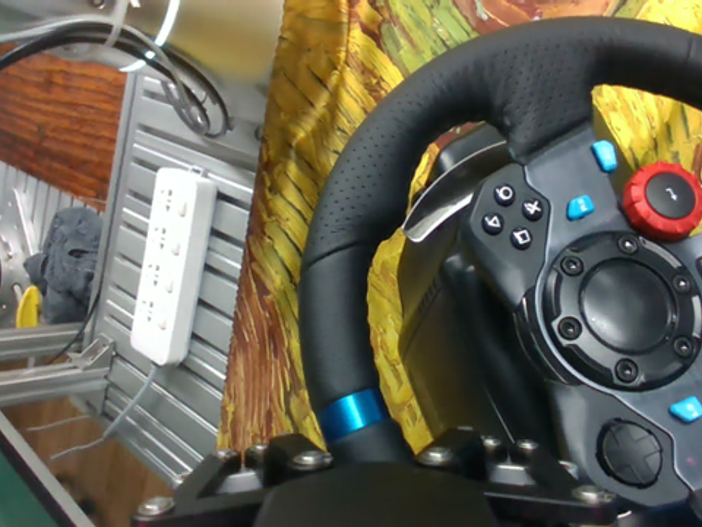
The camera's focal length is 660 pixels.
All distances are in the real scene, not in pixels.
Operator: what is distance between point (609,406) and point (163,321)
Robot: 54.2 cm
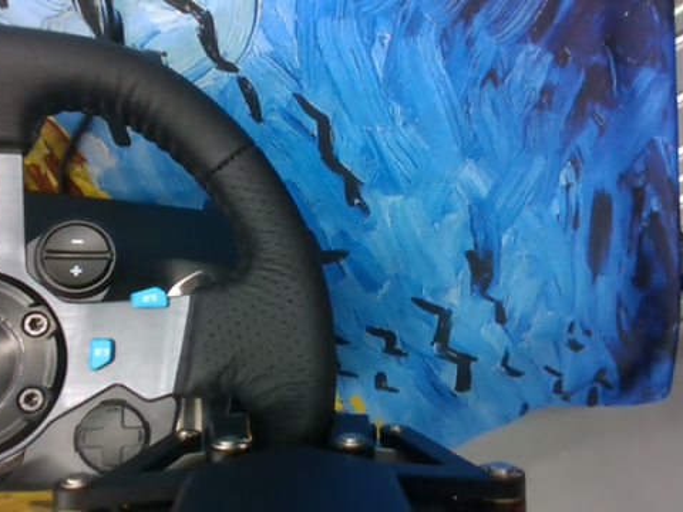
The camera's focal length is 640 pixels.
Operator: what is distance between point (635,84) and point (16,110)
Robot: 33.5 cm
